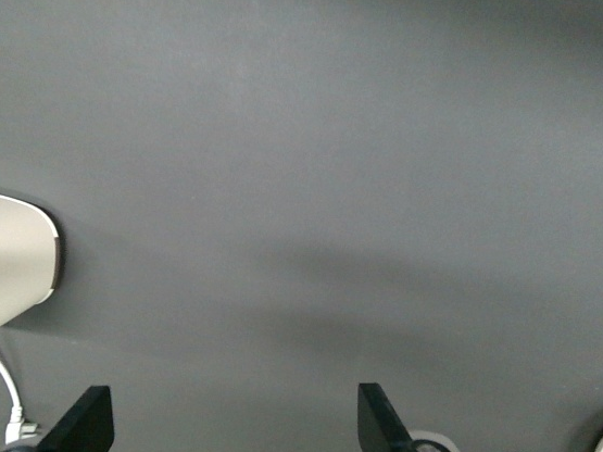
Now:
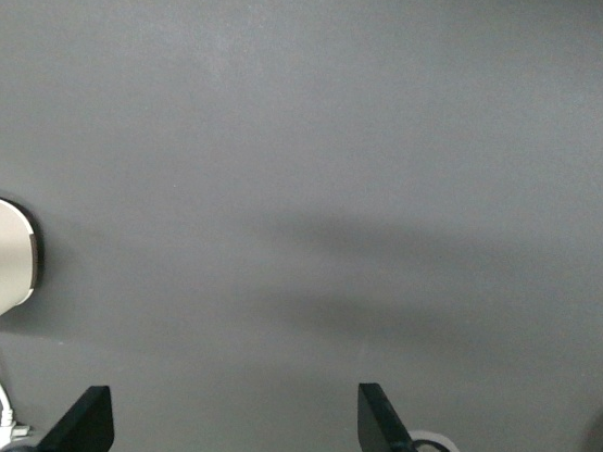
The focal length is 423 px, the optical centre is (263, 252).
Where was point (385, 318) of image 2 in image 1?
[382, 328]
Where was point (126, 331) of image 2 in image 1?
[138, 333]
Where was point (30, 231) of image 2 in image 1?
[56, 235]
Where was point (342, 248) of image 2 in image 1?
[345, 261]
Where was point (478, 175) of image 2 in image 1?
[470, 198]
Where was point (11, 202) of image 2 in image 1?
[38, 207]
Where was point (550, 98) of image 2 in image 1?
[535, 132]
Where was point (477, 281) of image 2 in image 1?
[468, 296]
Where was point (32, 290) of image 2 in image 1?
[52, 290]
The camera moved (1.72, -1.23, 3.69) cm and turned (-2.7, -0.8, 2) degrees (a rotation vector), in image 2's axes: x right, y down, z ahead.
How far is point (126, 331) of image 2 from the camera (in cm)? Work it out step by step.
Same point in image 1: (138, 333)
Lens distortion: small
Corrected for the turn = (138, 333) rotated by (2.7, 0.8, -2) degrees = (148, 316)
Parallax in x = 148 - 126 = 22 px
Pixels from centre = 148 - 263 = -115 px
Depth = (focal length · move right - pixels from centre · move ahead) / parallax = (423 · 1.72 - (-115) · 3.69) / 22 = (727.56 - (-424.35)) / 22 = 1151.91 / 22 = 52.4 cm
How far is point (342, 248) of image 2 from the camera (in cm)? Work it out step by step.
Same point in image 1: (345, 261)
Lens distortion: small
Corrected for the turn = (345, 261) rotated by (2.7, 0.8, -2) degrees = (351, 238)
Parallax in y = 238 - 248 = -10 px
Pixels from centre = 238 - 252 = -14 px
Depth = (focal length · move down - pixels from centre · move ahead) / parallax = (423 · (-1.23) - (-14) · 3.69) / (-10) = (-520.29 - (-51.66)) / (-10) = -468.63 / (-10) = 46.9 cm
